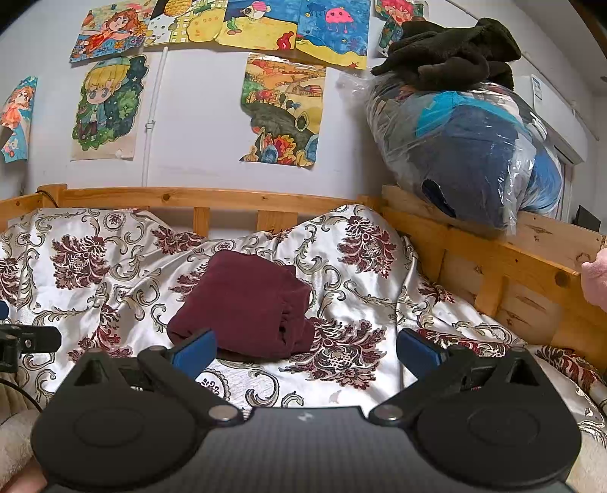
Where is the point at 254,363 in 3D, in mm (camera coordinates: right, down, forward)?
(-75, 145, 382)

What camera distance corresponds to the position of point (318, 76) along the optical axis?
0.772 meters

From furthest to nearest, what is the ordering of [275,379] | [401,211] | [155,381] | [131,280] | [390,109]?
1. [401,211]
2. [390,109]
3. [131,280]
4. [275,379]
5. [155,381]

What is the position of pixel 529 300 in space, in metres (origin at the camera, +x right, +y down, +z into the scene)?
(0.395, 0.066, 0.381)

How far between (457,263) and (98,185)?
1039 millimetres

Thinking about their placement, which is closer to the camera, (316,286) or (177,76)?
(316,286)

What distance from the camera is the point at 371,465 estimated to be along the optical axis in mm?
41

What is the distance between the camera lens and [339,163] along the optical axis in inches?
34.69

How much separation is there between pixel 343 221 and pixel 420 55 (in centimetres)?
49.6

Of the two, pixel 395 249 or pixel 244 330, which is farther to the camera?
pixel 395 249

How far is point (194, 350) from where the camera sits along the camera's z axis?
10.2 centimetres

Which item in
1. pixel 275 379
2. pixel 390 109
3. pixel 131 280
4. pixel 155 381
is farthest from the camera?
pixel 390 109

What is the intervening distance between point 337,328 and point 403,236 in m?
0.368

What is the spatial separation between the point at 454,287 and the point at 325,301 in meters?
0.295

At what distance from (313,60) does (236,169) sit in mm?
446

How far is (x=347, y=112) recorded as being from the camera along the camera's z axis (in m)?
0.831

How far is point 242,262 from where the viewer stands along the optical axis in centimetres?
55.5

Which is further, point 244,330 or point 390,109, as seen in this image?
point 390,109

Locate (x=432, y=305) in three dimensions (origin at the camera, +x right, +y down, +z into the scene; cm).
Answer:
(23.3, 7.9, 48.3)

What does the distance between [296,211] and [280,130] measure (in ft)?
0.873

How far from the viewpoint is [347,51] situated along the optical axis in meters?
0.750

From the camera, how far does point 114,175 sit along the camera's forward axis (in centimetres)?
70.5

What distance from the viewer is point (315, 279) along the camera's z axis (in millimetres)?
603
